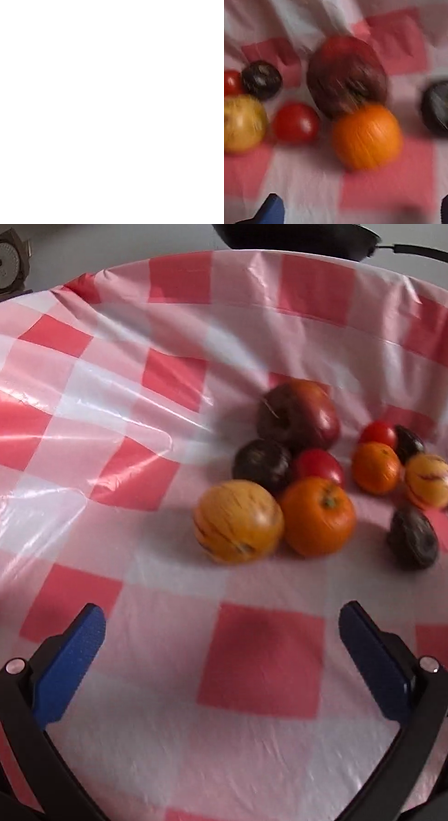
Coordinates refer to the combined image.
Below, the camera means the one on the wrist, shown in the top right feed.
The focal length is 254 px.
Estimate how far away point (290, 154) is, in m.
0.18
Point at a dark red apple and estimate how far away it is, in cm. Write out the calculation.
Position in the image: (347, 76)
Edge pixels: (307, 86), (380, 62)
Apparent size = sqrt((380 - 307)^2 + (86 - 62)^2) = 77 px
Actual size ≈ 4.8 cm
Depth = focal length * actual size / apparent size = 254 * 4.8 / 77 = 15.8 cm
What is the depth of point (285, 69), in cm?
22.6
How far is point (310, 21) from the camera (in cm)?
18.2
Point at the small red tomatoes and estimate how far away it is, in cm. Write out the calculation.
Position in the image: (296, 123)
Edge pixels: (295, 101), (295, 145)
Apparent size = 145 - 101 = 44 px
Actual size ≈ 2.9 cm
Depth = focal length * actual size / apparent size = 254 * 2.9 / 44 = 16.7 cm
